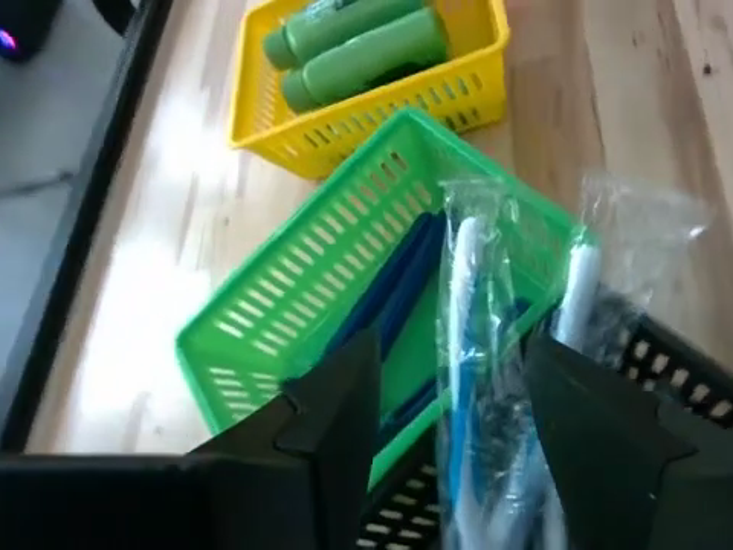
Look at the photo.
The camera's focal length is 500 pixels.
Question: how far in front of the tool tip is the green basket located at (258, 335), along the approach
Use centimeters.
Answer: About 14 centimeters.

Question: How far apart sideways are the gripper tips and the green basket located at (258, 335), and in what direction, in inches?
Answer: 4 inches left to line up with the green basket located at (258, 335).

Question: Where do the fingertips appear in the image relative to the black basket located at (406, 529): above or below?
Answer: In the image, the fingertips are above the black basket located at (406, 529).

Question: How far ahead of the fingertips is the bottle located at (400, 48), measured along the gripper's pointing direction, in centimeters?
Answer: 23 centimeters ahead.

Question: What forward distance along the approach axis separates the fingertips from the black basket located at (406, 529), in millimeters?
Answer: Still 56 millimeters.

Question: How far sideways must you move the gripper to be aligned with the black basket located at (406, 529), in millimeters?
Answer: It comes to 13 millimeters left.

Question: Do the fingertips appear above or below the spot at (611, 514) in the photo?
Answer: In the photo, the fingertips are above the spot at (611, 514).

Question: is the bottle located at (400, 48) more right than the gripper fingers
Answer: No.

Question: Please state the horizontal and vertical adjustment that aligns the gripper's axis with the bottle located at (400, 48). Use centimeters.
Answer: The sideways and vertical offset from the gripper's axis to the bottle located at (400, 48) is 2 centimeters left and 9 centimeters up.

